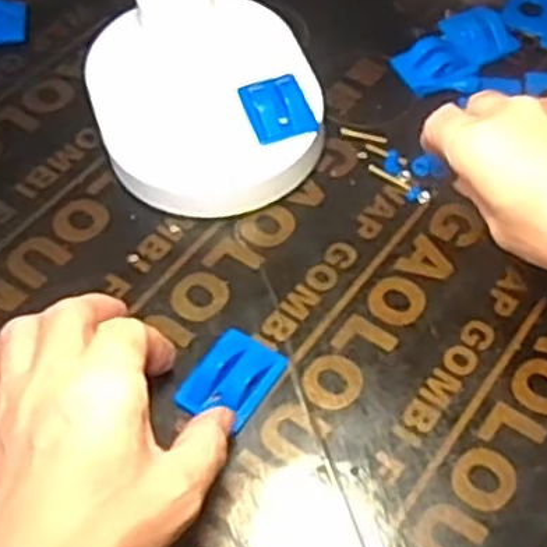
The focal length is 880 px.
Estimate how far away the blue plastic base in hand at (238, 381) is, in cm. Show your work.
Endpoints: (252, 336), (190, 416)
Physical span ≈ 4.6 cm
Span in pixels = √((252 − 190)² + (416 − 336)²) = 101 px
Depth = focal length × physical span / span in pixels = 880 × 4.6 / 101 = 40.1 cm
